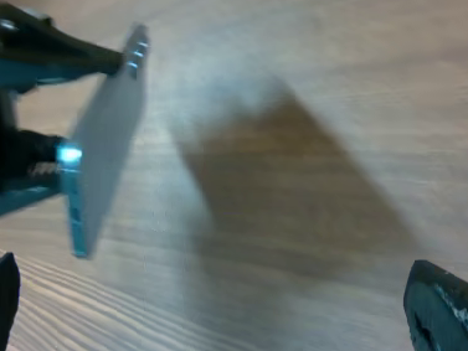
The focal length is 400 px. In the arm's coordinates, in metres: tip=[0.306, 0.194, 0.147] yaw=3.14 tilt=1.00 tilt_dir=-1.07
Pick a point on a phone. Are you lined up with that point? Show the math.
Phone: pixel (107, 139)
Where the gripper would land, going straight down: (392, 292)
Error right in the picture ≈ -0.088 m
Error up in the picture ≈ 0.068 m
Picture right, in the arm's axes = (cos(yaw), sin(yaw)) = (cos(3.14), sin(3.14)) = (-1.000, 0.002)
Picture up, in the arm's axes = (-sin(yaw), cos(yaw)) = (-0.002, -1.000)
Move = error right · picture right + error up · picture up = -0.088 · (-1.000, 0.002) + 0.068 · (-0.002, -1.000) = (0.088, -0.068) m
Target = tip + move = (0.306, 0.194) + (0.088, -0.068) = (0.394, 0.126) m
Length of the move = √(0.088² + (-0.068)²) = 0.111 m
Lined up (within 0.02 m)? 0.111 ≥ 0.02, so no
